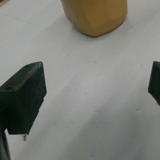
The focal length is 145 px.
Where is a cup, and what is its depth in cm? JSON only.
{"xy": [94, 15], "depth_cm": 16.0}
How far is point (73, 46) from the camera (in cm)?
18.7
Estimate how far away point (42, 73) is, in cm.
10.2
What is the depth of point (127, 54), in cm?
15.6
